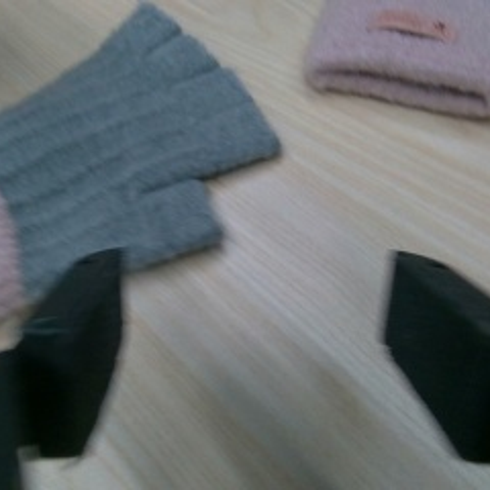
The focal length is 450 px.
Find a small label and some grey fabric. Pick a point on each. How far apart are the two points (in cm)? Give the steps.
Small label: pixel (401, 21), depth ~ 16.7 cm
Grey fabric: pixel (143, 123), depth ~ 17.3 cm
Gap across the image ~ 10.5 cm
Depth gap = 17.3 - 16.7 = 0.6 cm
Total distance = sqrt(gap across the image**2 + depth gap**2) = sqrt(10.5**2 + 0.6**2) = 10.5 cm
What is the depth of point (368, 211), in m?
0.151
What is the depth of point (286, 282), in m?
0.141
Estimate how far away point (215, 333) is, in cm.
13.5
